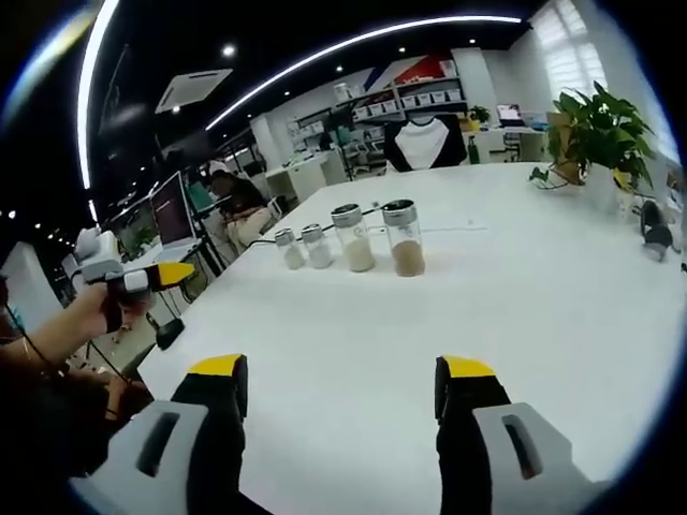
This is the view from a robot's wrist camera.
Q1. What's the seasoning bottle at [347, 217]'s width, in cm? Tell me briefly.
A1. Maybe 5.3 centimeters.

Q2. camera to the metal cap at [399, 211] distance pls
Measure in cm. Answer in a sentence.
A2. The metal cap at [399, 211] sits about 32.9 centimeters away.

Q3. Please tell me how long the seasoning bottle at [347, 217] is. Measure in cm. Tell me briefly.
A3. About 12.8 centimeters.

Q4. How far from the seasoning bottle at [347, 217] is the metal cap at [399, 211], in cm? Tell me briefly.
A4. Around 9.6 centimeters, point to point.

